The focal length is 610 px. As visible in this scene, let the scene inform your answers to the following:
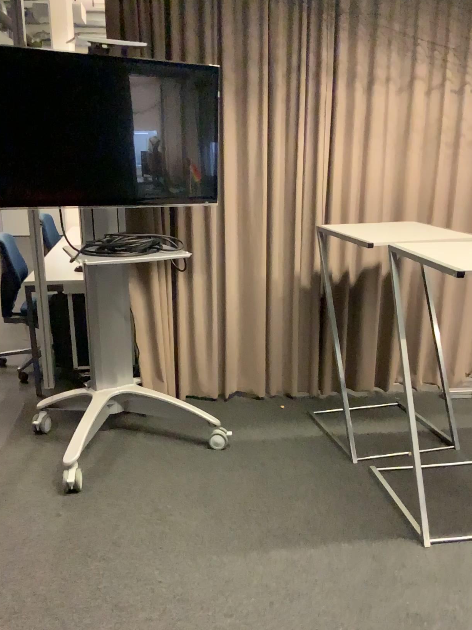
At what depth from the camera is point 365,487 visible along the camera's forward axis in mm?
2805

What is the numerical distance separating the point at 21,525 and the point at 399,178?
8.71 feet

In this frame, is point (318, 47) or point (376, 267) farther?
point (376, 267)

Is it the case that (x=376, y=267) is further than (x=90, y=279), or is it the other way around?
(x=376, y=267)

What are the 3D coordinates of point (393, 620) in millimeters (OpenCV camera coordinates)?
(521, 1006, 2007)

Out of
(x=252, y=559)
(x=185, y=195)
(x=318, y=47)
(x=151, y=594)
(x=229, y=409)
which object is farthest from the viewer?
(x=229, y=409)

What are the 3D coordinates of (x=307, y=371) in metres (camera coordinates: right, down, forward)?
(0.45, 0.35, 3.83)

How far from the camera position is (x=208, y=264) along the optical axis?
3556mm

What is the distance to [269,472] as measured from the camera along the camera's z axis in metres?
2.94

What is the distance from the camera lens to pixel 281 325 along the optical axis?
12.2ft

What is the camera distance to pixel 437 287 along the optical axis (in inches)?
147

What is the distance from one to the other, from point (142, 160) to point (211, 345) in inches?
48.0

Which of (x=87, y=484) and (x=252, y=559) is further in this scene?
(x=87, y=484)

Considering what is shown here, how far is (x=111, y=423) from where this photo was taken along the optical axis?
340 cm

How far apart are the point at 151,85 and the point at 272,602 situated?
7.40ft

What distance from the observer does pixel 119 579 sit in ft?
7.17

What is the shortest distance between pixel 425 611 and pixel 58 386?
259 cm

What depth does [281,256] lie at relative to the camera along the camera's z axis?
361 cm

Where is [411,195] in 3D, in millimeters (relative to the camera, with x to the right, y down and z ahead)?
(1012, -690, 3571)

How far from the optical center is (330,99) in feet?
11.0

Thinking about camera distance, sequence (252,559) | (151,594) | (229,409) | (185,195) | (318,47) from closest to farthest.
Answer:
(151,594), (252,559), (185,195), (318,47), (229,409)

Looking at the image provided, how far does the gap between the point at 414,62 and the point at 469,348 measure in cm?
172

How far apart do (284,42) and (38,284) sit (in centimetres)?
192
